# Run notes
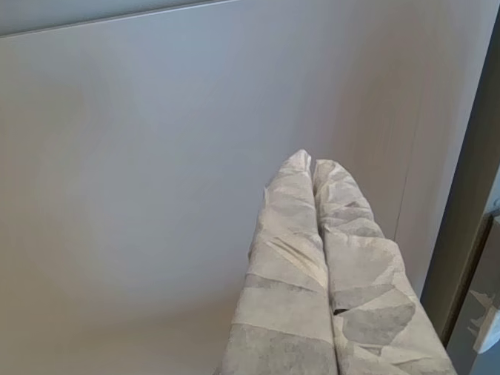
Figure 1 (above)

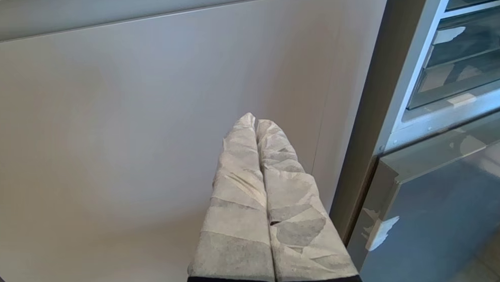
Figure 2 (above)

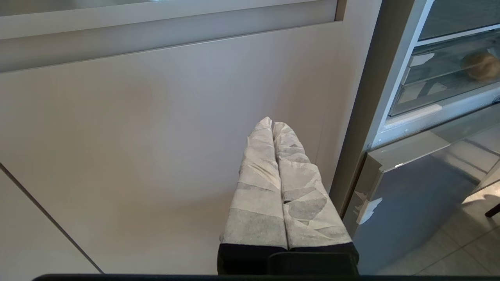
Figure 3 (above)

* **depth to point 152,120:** 0.340 metres.
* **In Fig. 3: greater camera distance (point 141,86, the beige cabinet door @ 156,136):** The beige cabinet door @ 156,136.
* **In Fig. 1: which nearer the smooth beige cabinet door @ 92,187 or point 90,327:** The smooth beige cabinet door @ 92,187.
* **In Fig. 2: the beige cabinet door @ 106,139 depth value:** 0.342 metres.
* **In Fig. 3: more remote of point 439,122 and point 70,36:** Point 439,122.
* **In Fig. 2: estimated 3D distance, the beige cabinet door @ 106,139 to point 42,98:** 0.074 metres.
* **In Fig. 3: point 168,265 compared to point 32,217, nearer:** Point 32,217.
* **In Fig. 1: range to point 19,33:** 0.286 metres.
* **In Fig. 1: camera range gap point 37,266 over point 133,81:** 0.053 metres.
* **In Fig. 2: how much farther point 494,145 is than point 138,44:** 0.312 metres.
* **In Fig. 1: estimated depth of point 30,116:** 0.313 metres.
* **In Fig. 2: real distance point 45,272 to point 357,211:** 0.547 metres.
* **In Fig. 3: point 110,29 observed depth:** 0.270 metres.
